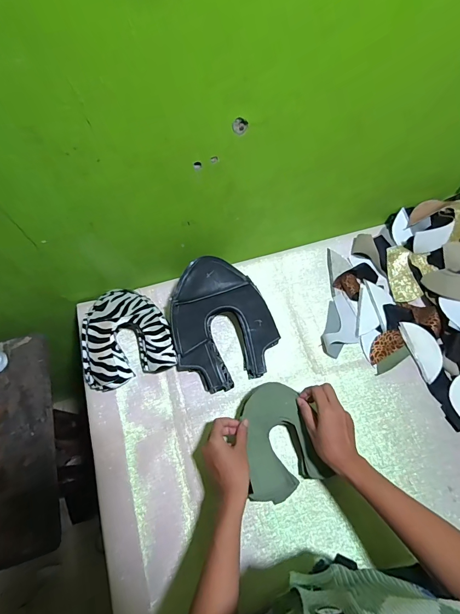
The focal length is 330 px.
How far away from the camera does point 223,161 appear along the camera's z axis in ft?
1.56

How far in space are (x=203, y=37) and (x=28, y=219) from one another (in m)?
0.33

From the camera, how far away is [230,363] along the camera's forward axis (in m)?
0.66

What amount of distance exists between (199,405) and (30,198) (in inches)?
16.98

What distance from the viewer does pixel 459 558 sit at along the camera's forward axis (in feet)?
1.19

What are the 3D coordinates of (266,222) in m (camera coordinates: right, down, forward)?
(0.070, -0.162, 0.640)

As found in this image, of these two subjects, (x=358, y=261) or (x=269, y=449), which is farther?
(x=358, y=261)

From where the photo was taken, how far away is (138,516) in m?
0.55

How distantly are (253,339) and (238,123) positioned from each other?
364 millimetres

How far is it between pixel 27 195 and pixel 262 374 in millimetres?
472

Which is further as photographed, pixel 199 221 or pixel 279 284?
pixel 279 284

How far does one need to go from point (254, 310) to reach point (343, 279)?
21.2 cm

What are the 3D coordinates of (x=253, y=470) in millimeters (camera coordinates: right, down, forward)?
(39, 272, 556)

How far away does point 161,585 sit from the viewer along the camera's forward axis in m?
0.52

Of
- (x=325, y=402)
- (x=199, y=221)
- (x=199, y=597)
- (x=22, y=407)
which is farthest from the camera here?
(x=22, y=407)

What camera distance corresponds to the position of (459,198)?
72.3 cm

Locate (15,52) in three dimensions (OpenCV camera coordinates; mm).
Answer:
(-191, -226, 297)

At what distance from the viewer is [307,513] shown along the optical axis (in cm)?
55.6

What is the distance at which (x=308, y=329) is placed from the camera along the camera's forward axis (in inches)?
26.71

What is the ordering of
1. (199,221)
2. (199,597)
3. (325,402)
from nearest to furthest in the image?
(199,597)
(325,402)
(199,221)

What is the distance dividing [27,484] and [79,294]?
1.185ft

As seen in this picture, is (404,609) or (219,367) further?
(219,367)

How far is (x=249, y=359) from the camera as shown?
2.082ft
